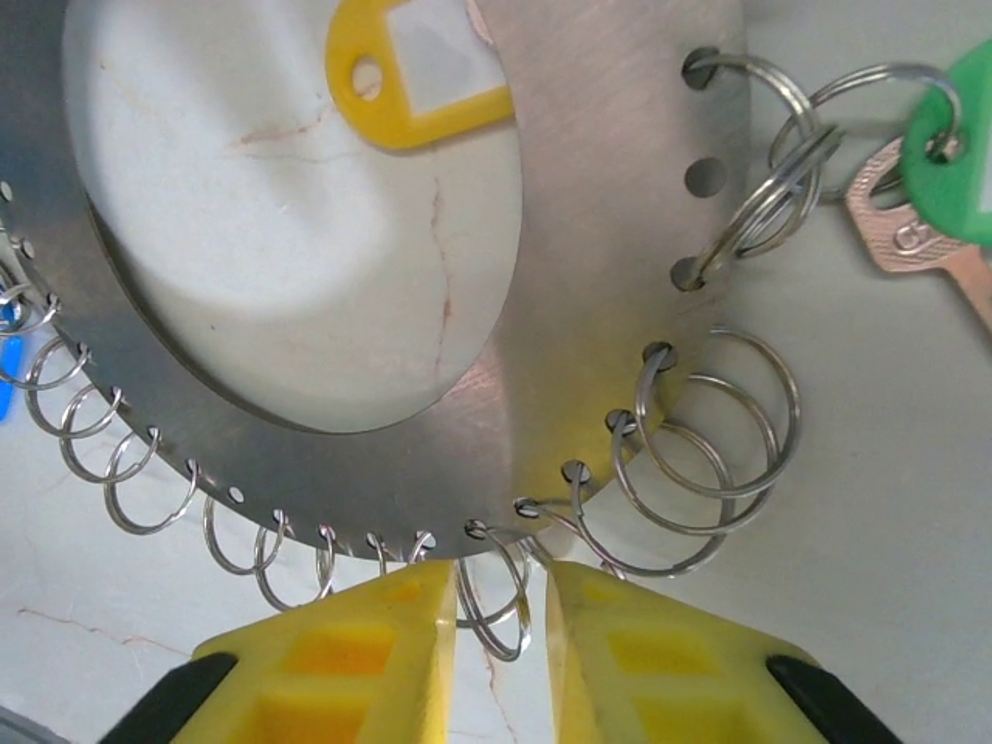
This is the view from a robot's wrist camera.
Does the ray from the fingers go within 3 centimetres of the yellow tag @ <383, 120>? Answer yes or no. no
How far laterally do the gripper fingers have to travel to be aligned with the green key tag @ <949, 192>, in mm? right: 49
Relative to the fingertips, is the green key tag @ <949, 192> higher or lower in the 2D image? higher
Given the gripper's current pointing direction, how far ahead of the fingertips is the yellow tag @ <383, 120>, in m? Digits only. 0.027
